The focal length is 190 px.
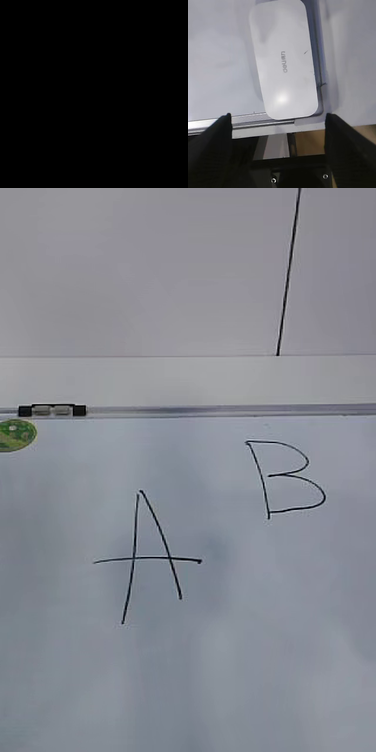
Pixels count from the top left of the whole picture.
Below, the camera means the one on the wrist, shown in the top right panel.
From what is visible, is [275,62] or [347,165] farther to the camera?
[275,62]

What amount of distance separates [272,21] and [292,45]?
33 millimetres

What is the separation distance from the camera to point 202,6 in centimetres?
22.9

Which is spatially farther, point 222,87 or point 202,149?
point 222,87

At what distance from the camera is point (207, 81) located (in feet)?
0.818

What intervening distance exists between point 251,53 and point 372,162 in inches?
7.69

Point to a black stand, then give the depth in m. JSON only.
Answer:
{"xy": [290, 172], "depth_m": 0.275}

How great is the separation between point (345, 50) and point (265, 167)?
200mm

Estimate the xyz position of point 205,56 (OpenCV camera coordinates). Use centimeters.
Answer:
(-9.7, -4.7, 24.2)

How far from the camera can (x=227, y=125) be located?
113 mm

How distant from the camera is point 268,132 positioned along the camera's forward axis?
0.892ft

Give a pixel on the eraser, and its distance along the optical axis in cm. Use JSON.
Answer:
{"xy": [284, 58], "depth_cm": 20.4}

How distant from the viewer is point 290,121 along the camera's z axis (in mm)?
252

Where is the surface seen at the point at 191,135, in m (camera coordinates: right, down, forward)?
(-0.124, 0.057, 0.266)

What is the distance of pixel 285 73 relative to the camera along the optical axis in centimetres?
20.7

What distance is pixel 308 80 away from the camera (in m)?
0.208

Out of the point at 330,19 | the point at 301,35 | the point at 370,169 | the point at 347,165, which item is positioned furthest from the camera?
the point at 330,19

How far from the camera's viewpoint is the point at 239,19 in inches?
9.06
